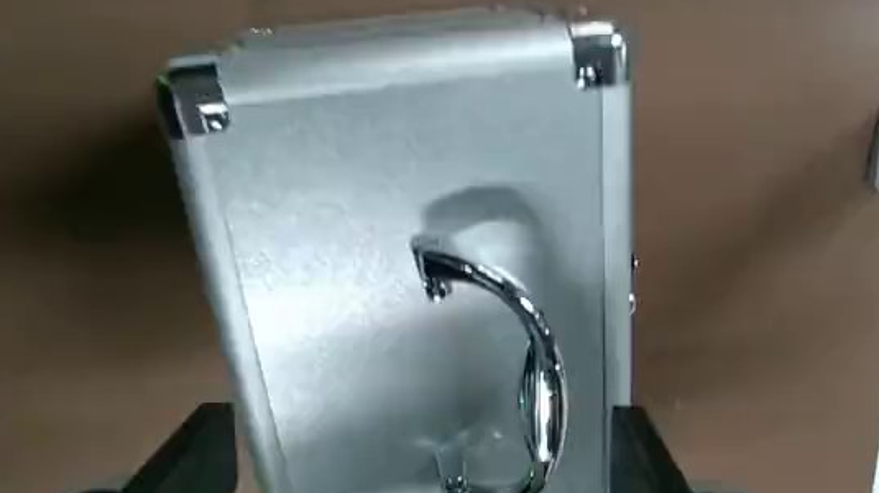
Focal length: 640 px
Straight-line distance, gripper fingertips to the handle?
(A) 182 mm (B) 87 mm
B
